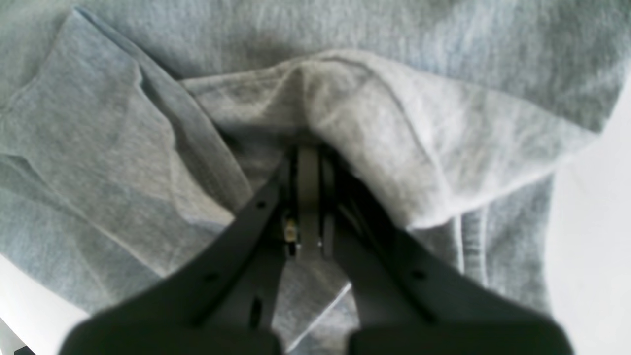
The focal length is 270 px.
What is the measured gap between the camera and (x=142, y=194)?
13.3 centimetres

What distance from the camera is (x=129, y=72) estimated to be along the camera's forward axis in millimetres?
126

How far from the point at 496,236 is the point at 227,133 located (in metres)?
0.13

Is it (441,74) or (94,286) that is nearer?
(441,74)

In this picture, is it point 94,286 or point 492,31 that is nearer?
point 492,31

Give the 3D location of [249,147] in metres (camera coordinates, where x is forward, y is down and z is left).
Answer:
(0.125, -0.014, 0.031)

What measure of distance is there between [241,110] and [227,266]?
0.07 metres

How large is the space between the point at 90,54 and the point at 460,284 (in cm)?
17.3

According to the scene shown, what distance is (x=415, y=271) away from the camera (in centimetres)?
6.0

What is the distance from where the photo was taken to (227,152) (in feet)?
0.41

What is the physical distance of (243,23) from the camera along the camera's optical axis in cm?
11.4

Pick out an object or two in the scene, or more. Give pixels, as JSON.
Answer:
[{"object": "T-shirt", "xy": [375, 118]}]

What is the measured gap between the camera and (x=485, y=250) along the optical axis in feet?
0.39

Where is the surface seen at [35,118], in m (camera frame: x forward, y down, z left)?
(0.132, -0.030, 0.140)

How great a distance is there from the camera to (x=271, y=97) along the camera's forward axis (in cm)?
11.3

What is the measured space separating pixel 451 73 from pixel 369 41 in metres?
0.03

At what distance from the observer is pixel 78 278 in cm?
14.7
